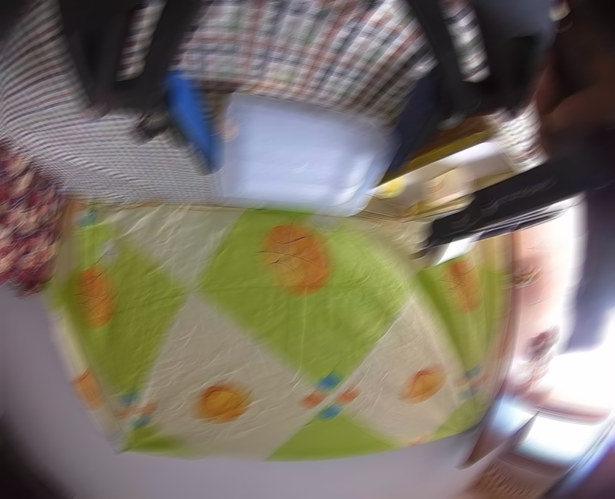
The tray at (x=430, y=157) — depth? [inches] 8.3
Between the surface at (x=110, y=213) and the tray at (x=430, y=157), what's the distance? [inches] 26.9
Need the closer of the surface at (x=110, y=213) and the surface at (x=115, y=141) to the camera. surface at (x=115, y=141)
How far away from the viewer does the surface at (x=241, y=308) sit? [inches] 19.6
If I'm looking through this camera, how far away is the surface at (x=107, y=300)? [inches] 17.0
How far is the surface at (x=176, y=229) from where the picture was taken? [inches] 19.5
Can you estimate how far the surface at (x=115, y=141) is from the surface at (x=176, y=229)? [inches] 11.4
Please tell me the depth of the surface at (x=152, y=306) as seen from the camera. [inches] 18.1
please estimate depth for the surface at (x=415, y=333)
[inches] 21.5
